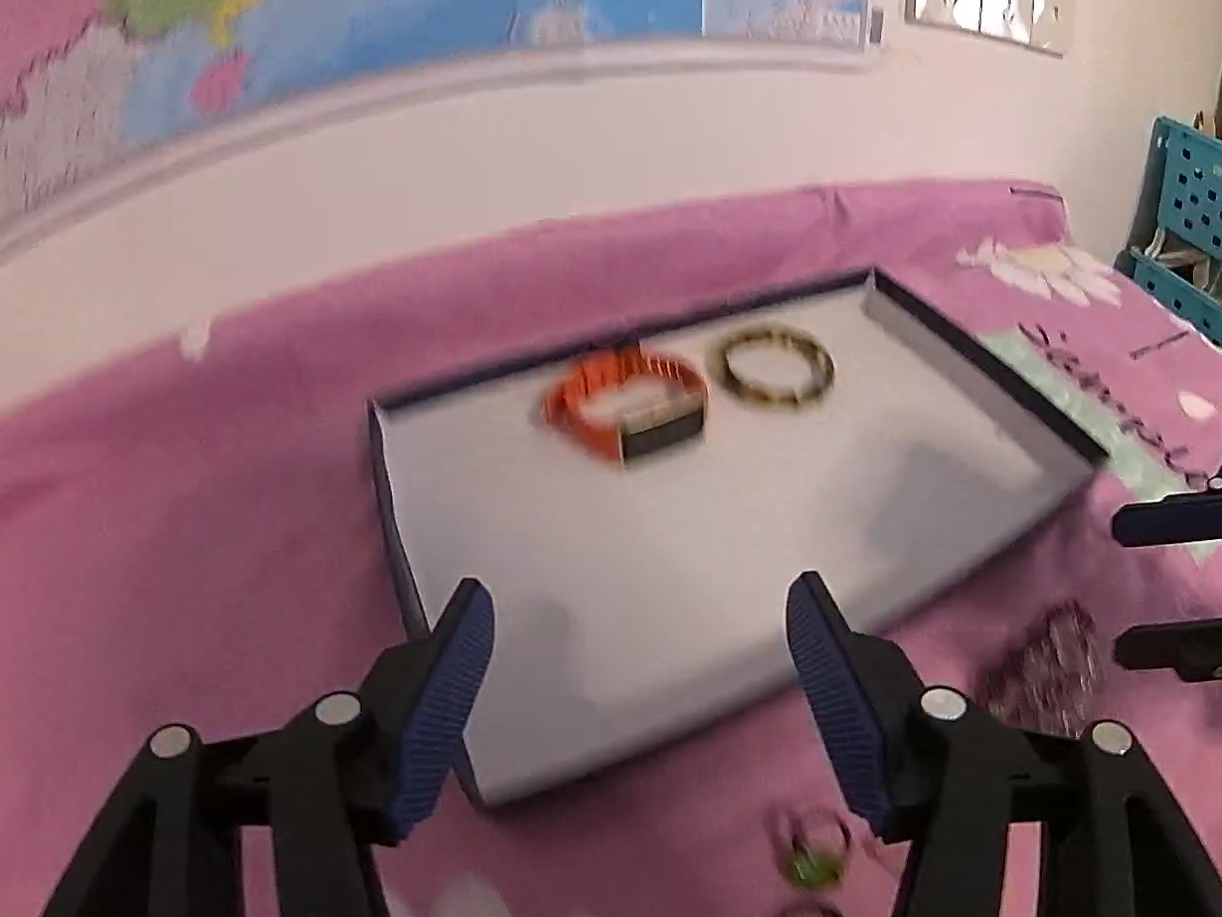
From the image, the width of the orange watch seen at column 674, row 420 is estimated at 7.3 cm.
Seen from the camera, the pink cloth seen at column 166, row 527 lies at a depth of 23.9 cm.
